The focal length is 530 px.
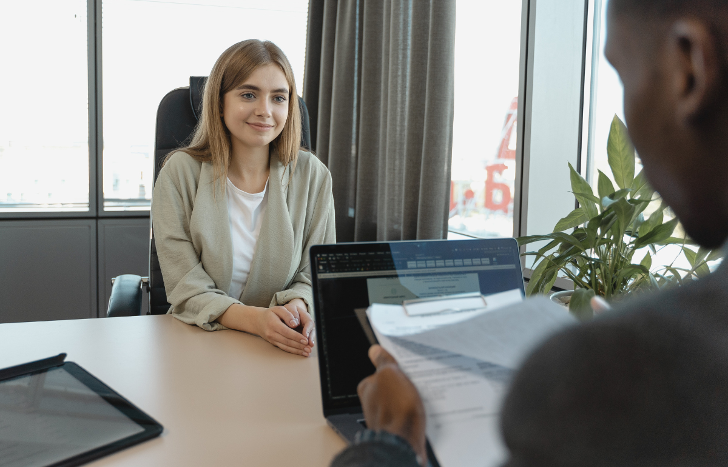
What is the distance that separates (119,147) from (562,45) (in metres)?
2.25

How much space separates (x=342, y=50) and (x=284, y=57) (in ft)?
3.46

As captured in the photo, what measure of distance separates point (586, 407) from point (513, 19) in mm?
1848

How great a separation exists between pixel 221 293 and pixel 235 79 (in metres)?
0.61

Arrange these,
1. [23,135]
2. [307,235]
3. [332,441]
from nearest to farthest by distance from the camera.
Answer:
[332,441] → [307,235] → [23,135]

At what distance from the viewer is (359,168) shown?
7.66 ft

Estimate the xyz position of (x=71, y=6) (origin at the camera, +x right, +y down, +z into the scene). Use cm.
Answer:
(-150, -116, 271)

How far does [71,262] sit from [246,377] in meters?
2.26

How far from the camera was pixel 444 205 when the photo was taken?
1840 mm

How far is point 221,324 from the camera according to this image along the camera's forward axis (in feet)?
3.87

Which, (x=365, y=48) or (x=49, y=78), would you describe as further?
(x=49, y=78)

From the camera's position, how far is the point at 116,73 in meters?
2.78

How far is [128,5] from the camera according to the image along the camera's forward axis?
2.77 m

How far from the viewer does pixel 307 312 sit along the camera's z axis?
1270mm

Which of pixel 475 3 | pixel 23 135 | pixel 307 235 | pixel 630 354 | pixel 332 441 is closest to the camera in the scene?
pixel 630 354

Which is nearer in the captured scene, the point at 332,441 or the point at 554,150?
the point at 332,441

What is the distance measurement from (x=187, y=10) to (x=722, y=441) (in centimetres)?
312

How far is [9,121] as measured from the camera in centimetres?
266

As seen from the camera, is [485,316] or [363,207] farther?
[363,207]

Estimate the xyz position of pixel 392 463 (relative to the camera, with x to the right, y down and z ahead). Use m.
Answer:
(0.02, 0.18, 0.40)

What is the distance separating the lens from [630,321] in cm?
28

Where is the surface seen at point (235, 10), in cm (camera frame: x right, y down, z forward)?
(-72, -124, 295)

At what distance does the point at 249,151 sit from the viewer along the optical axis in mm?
1545
